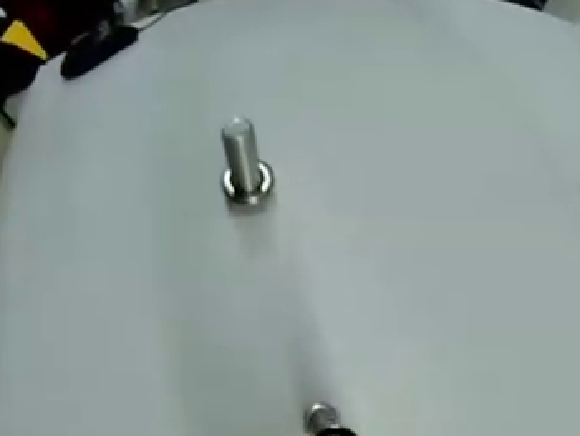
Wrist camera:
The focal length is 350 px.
**What distance separates the small bolt at (322,418) from the camera, in cm? Roughly is fine. Just the number.**
17

**What distance separates the spot at pixel (511,131) from the camera, in cm? Roughly is fine. Just the number.**
30

**So how far away from us is the large bolt at (246,164) in this picture, in cm? Roughly is fine. Just the number.**
21

**What's the depth of the spot at pixel (458,148) in this frame, in cm? Roughly is fine. Just the number.**
28

**how much further back is the spot at pixel (183,173) compared to the spot at pixel (80,299)
[cm] Roughly is fine. Just the number.**
5

**Which of the spot at pixel (575,93) and the spot at pixel (353,267) is at the greater distance from the camera?**
spot at pixel (575,93)

**depth of the spot at pixel (27,184)
[cm] Roughly is fine. Just the number.**
28

